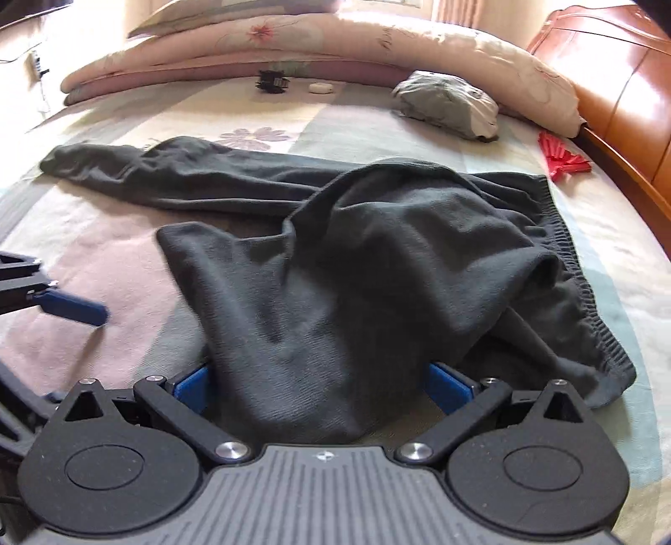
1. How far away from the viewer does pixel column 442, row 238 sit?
around 16.9 cm
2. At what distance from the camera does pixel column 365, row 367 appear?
around 14.1 cm
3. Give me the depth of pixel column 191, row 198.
around 28.3 cm
